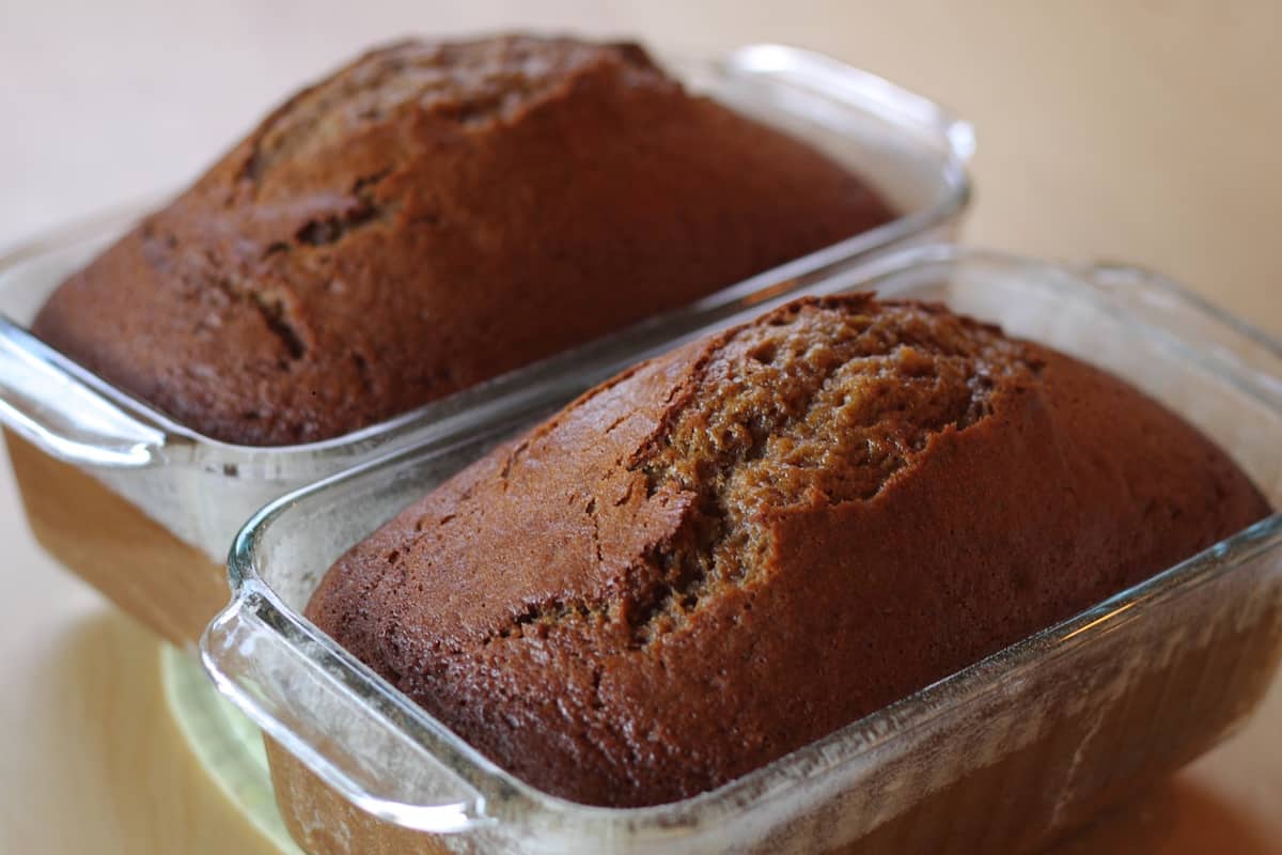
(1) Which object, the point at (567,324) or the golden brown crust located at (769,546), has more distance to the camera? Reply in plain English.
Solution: Comparing the golden brown crust located at (769,546) and the point at (567,324), the more distant object is the point at (567,324).
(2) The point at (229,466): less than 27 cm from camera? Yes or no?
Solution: No
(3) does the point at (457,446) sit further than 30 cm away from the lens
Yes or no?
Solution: Yes
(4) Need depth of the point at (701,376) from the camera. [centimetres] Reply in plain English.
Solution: The point at (701,376) is at a depth of 45.7 cm.
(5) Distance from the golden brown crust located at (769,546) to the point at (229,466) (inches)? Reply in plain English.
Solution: The golden brown crust located at (769,546) lies at a distance from the point at (229,466) of about 5.3 in.
